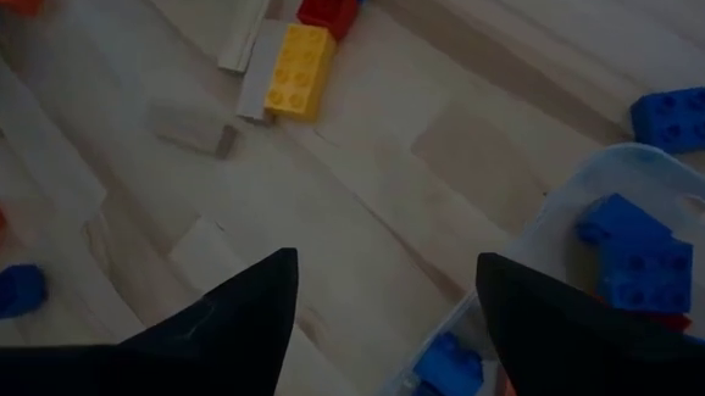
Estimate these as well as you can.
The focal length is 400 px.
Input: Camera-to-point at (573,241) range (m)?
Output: 0.233 m
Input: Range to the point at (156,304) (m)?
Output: 0.299 m
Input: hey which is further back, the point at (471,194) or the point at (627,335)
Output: the point at (471,194)
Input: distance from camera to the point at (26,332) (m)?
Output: 0.328 m
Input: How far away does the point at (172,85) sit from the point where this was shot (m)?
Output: 0.325 m
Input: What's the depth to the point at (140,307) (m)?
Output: 0.303 m
